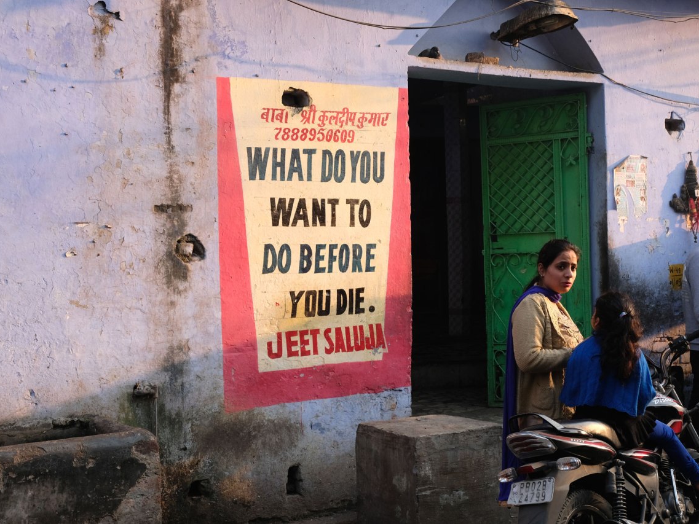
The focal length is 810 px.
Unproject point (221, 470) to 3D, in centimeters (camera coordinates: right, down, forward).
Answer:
(-79, 128, 498)

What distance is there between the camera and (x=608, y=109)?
678cm

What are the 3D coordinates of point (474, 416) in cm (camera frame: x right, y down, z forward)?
(106, 131, 688)

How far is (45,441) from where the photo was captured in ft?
13.1

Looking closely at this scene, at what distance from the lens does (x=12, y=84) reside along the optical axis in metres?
4.43

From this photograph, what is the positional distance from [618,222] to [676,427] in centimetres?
280

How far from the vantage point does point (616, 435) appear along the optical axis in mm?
3771

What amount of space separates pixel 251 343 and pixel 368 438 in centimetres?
97

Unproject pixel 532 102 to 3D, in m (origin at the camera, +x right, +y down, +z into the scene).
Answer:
(1.59, -1.39, 7.05)

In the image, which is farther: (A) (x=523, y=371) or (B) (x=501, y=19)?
(B) (x=501, y=19)

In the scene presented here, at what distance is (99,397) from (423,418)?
75.1 inches

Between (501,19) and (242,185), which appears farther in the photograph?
(501,19)

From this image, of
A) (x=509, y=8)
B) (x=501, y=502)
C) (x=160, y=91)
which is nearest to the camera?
(x=501, y=502)

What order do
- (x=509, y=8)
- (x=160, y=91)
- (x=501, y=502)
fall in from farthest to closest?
(x=509, y=8)
(x=160, y=91)
(x=501, y=502)

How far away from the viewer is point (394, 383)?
18.5ft

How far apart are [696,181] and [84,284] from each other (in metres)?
5.36

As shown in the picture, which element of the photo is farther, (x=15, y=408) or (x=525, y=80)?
(x=525, y=80)

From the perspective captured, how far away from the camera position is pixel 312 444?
210 inches

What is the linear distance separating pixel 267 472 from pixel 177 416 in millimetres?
723

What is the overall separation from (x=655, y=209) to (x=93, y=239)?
4792 mm

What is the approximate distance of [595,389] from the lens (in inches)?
146

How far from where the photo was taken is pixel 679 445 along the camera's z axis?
13.1 feet

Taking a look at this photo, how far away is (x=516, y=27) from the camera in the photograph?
20.0 ft
